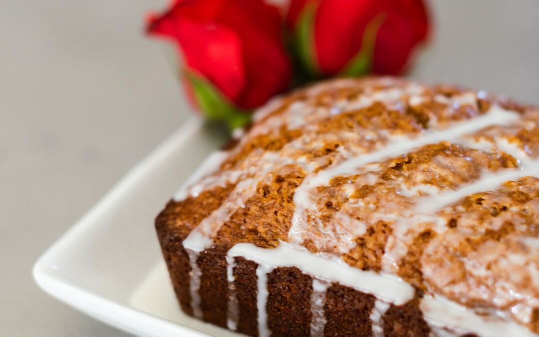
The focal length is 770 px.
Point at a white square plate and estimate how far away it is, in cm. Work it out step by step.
Position in the image: (130, 245)
Endpoints: (98, 318), (193, 117)
Size in the image = √((193 - 98)² + (318 - 117)²) = 222 px
Physical size ≈ 9.5 cm
Distance from the camera = focal length · physical size / size in the image = 770 · 9.5 / 222 = 33.0 cm
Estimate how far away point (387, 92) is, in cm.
33.0
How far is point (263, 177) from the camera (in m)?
0.30
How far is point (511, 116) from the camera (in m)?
0.32
